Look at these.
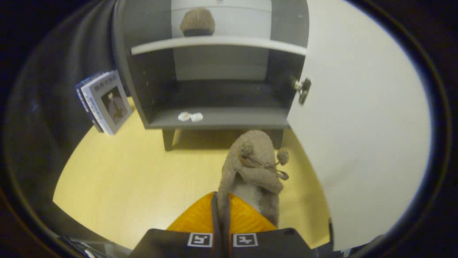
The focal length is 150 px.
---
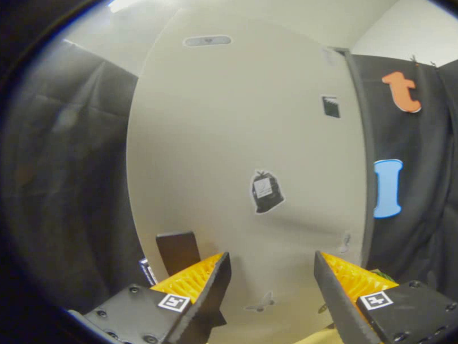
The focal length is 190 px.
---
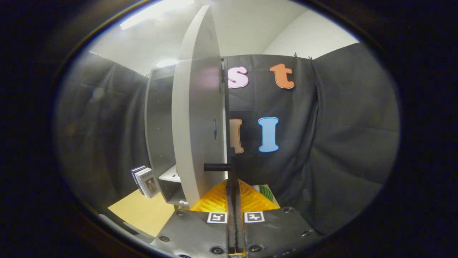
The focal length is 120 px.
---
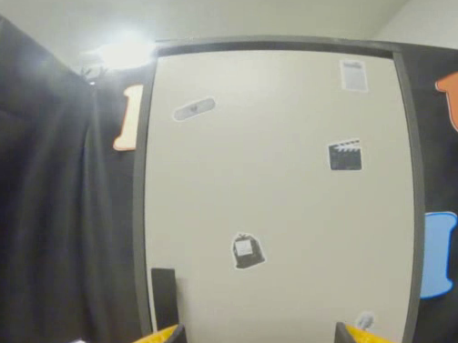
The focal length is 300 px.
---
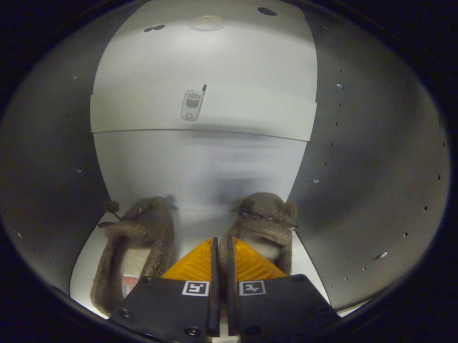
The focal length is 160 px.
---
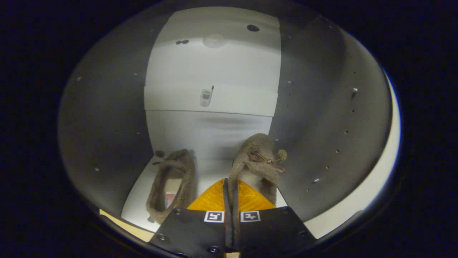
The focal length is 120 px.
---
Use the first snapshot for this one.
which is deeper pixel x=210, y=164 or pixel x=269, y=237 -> Pixel x=210, y=164.
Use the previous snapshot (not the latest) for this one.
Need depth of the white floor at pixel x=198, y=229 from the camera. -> 8.7in.
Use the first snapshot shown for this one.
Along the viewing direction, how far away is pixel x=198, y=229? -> 2.8in.
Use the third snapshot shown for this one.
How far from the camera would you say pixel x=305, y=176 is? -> 33.9in.
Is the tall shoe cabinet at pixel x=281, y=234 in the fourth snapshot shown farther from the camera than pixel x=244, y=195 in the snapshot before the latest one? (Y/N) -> Y.
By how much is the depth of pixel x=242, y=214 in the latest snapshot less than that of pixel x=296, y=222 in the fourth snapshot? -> 10.9in.
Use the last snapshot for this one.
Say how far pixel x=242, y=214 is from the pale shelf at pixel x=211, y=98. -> 10.3in.
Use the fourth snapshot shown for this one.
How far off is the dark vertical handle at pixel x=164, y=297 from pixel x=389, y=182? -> 12.8in.
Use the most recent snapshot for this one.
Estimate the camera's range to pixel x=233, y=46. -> 8.3in.
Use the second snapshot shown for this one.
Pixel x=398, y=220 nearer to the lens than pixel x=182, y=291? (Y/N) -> N.
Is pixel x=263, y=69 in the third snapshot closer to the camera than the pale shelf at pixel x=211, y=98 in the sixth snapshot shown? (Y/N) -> N.
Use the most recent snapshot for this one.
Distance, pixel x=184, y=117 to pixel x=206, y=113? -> 2.3in.
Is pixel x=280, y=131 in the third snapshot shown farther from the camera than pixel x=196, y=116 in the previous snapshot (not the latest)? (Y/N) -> Y.
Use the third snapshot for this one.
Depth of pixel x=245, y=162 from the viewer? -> 36.9in.
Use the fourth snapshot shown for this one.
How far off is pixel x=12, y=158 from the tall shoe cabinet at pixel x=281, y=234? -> 35.7in.
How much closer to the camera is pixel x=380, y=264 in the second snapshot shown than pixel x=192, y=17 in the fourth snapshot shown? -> 52.5in.
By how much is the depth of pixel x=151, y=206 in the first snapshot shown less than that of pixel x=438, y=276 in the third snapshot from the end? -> 14.5in.
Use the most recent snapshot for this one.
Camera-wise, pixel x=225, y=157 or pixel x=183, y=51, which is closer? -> Pixel x=183, y=51.
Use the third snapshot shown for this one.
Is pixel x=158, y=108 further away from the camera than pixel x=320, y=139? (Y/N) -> N.
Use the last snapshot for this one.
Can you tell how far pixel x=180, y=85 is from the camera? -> 9.3in.
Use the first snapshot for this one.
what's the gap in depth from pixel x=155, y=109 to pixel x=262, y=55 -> 6.0in.
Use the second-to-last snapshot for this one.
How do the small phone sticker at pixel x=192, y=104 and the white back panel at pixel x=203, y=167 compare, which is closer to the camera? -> The small phone sticker.
